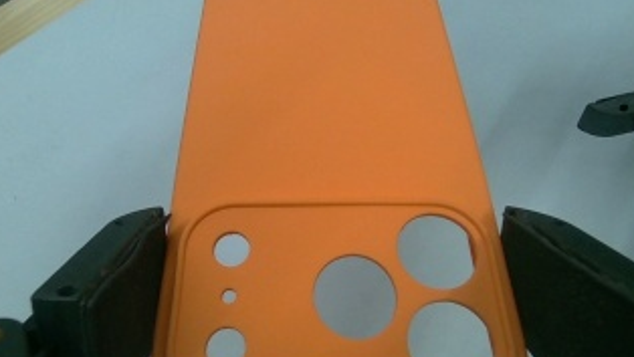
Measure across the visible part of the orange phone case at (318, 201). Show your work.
True span ~ 6.5 cm
Opposite edges: (174, 201), (489, 201)
Span in pixels = 489 - 174 = 315 px
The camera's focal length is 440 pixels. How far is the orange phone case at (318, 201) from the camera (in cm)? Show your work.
Distance from the camera = focal length * true span / span in pixels = 440 * 6.5 / 315 = 9.1 cm
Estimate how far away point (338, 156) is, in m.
0.096
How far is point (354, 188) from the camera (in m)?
0.092
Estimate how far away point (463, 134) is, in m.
0.099
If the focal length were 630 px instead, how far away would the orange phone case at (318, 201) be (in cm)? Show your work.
Distance from the camera = focal length * true span / span in pixels = 630 * 6.5 / 315 = 13.0 cm
